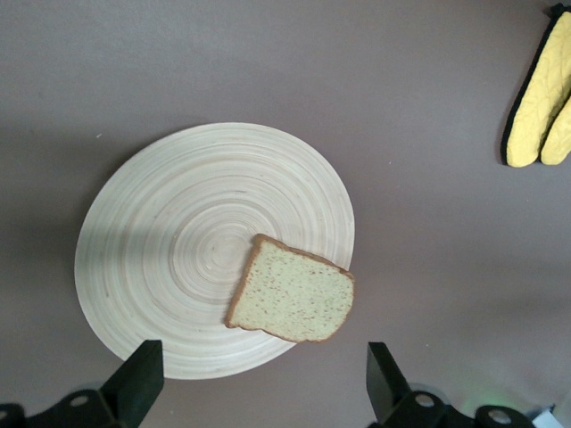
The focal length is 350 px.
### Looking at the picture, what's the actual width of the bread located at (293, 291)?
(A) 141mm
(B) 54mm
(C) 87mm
A

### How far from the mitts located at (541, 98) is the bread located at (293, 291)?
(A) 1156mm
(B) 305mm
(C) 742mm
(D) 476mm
D

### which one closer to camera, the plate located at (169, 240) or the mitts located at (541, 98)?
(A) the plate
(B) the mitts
A

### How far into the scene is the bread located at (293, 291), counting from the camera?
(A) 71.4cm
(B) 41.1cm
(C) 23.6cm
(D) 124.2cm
B

